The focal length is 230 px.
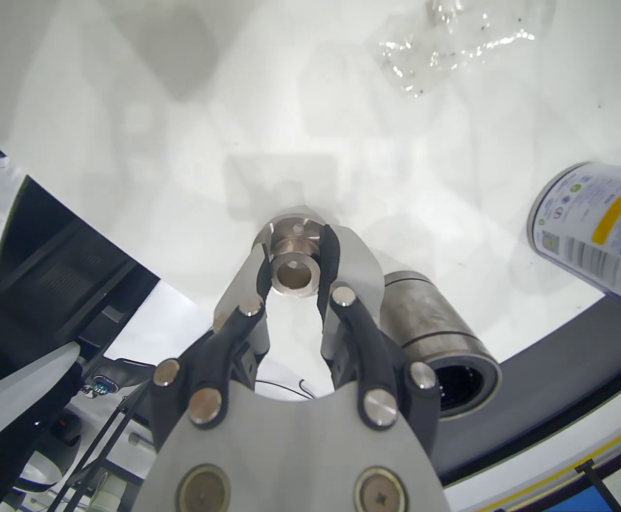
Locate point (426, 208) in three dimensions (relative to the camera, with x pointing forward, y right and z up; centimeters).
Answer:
(14.0, 7.7, 2.3)

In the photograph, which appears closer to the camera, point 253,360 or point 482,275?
point 253,360

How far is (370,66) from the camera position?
114 mm

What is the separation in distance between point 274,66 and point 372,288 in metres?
0.122

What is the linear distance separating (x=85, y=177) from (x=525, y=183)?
28.1 cm

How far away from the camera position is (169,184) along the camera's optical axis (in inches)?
5.76

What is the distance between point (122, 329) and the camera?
0.488m

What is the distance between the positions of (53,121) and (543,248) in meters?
0.319

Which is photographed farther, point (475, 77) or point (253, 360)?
point (475, 77)

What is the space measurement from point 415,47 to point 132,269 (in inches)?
25.23

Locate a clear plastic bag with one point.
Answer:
(451, 43)

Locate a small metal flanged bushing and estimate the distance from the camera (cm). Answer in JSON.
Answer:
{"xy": [292, 257], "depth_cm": 11.9}

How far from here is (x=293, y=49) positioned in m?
0.114

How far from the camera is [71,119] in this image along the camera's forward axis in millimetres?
134

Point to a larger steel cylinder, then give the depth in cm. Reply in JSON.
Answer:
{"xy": [434, 334], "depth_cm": 10.4}

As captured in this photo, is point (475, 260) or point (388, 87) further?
point (475, 260)

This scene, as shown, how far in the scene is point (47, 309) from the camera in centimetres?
43.1

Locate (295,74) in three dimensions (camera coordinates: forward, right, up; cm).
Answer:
(11.8, -0.3, 9.0)

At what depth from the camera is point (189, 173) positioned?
0.469ft

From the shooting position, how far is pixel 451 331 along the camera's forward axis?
0.104m
